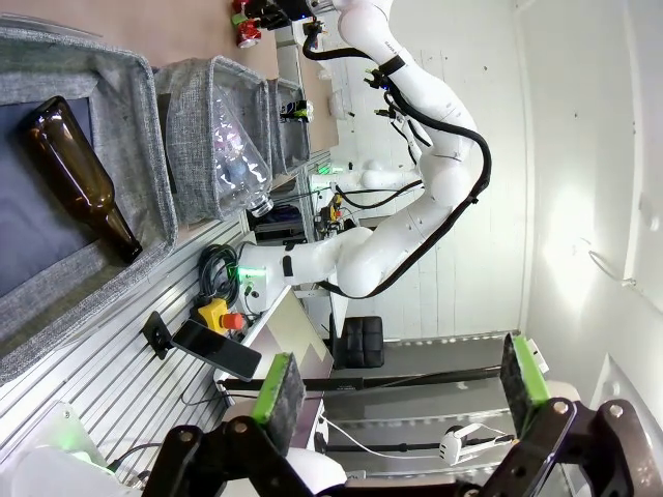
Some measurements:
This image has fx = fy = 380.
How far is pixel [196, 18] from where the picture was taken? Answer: ~557 mm
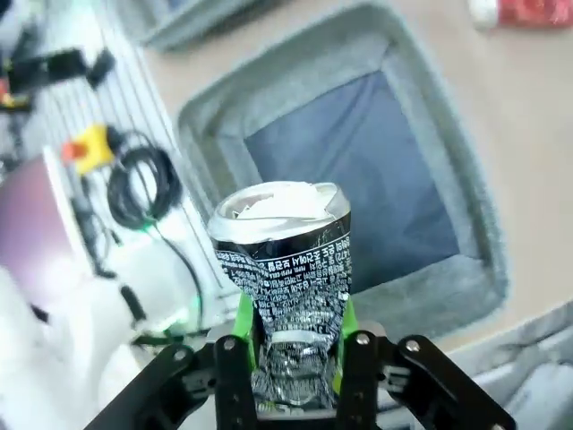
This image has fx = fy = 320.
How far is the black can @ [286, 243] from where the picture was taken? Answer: ~108 mm
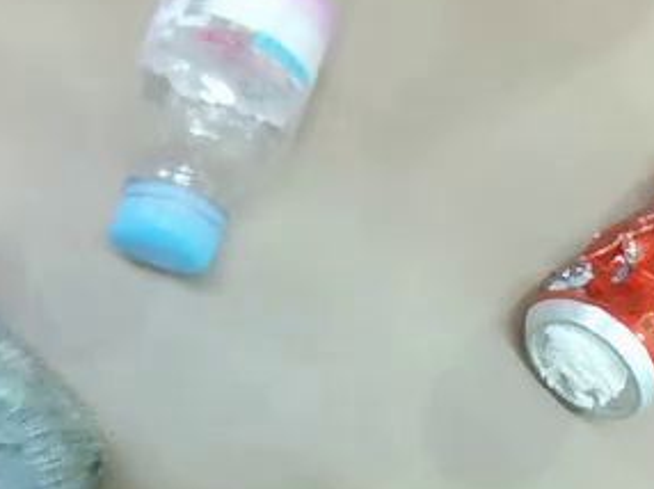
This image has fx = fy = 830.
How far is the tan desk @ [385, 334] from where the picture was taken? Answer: ~284 mm
